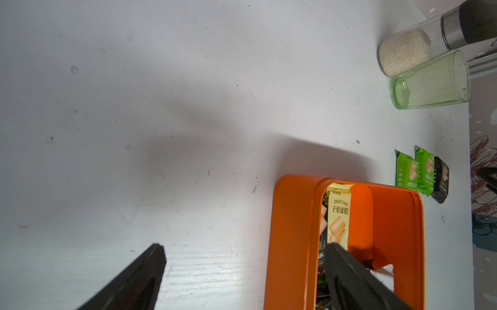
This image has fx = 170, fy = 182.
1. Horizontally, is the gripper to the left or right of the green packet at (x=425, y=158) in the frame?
Left
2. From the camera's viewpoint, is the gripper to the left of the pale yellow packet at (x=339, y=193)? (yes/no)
Yes
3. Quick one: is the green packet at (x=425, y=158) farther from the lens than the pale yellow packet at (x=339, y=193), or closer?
Farther
